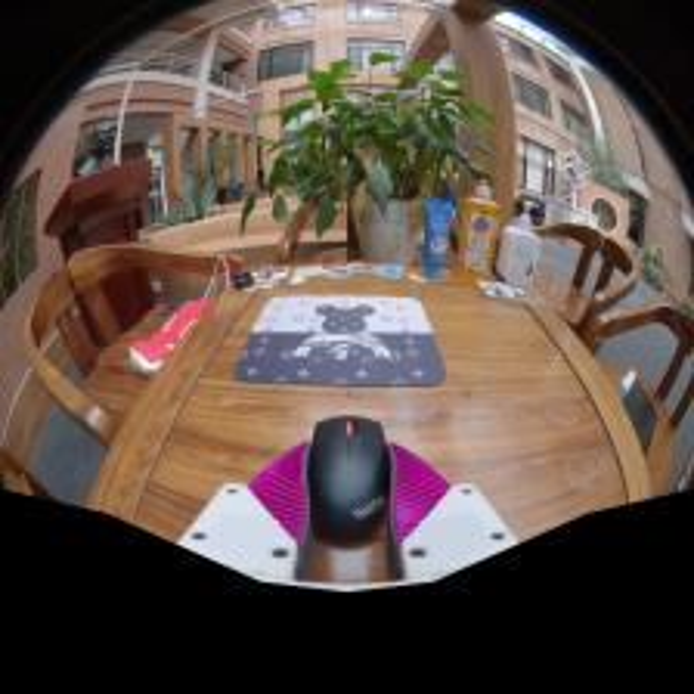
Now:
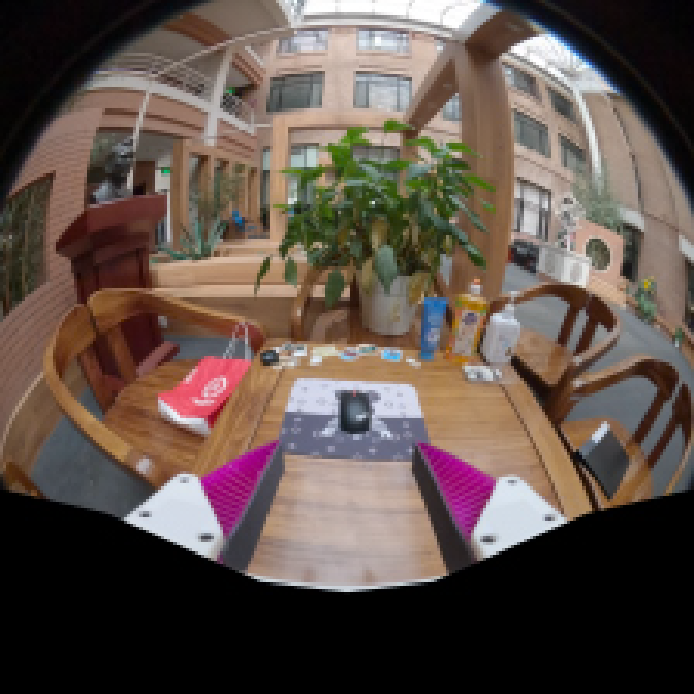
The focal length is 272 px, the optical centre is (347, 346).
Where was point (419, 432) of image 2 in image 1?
[429, 350]
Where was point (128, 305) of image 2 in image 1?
[108, 261]
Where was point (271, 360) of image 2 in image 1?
[244, 283]
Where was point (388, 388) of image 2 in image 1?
[386, 302]
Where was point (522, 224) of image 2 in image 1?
[526, 181]
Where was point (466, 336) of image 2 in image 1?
[478, 246]
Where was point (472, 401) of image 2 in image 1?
[493, 318]
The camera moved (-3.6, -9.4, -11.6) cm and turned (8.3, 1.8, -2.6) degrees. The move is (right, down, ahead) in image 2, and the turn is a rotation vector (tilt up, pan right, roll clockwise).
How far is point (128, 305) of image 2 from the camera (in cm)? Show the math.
Match in image 1: (108, 261)
Lens distortion: too large to triangulate
Estimated depth ≈ 75.8 cm
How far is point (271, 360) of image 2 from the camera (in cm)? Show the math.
Match in image 1: (244, 283)
Lens distortion: too large to triangulate
Estimated depth ≈ 61.7 cm
